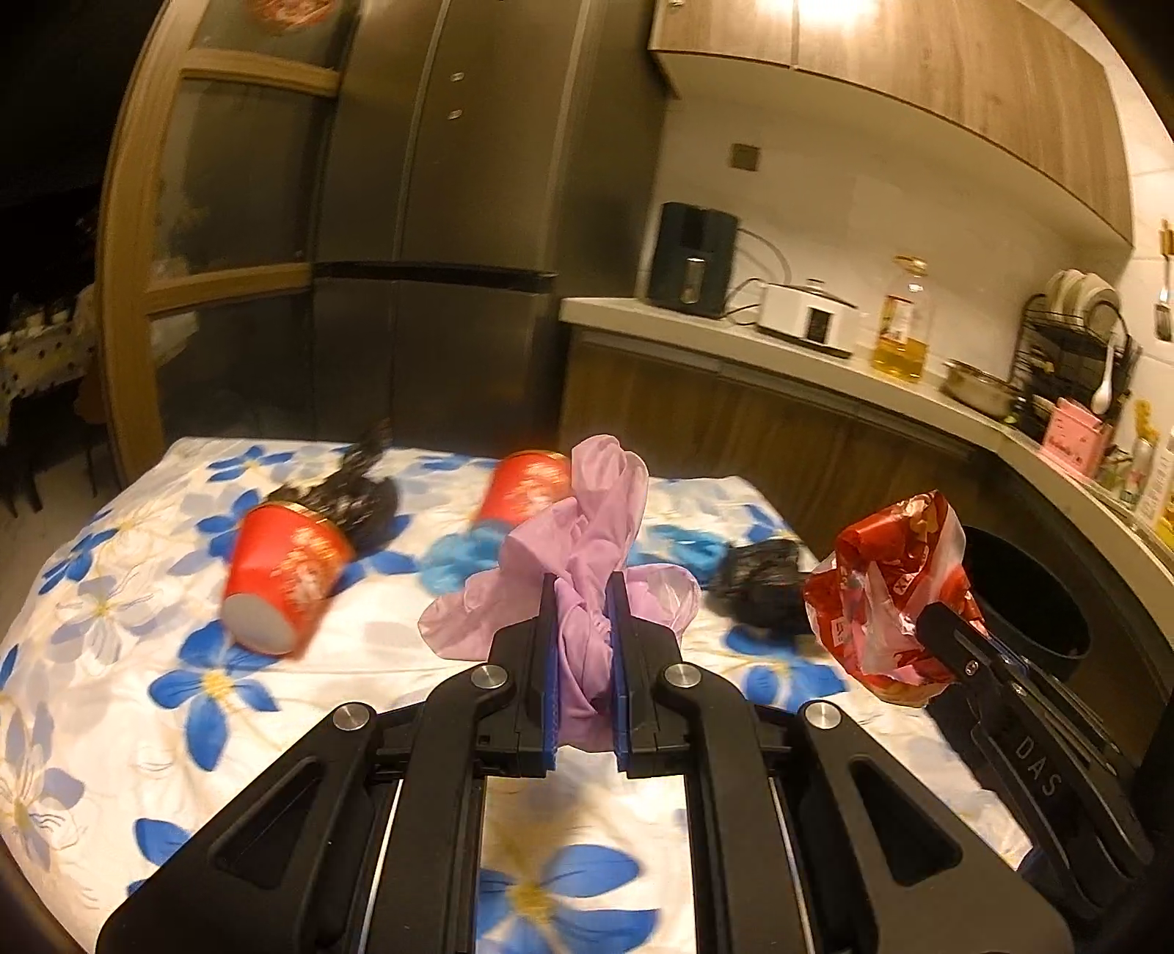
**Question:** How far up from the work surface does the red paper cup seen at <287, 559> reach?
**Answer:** 54 millimeters

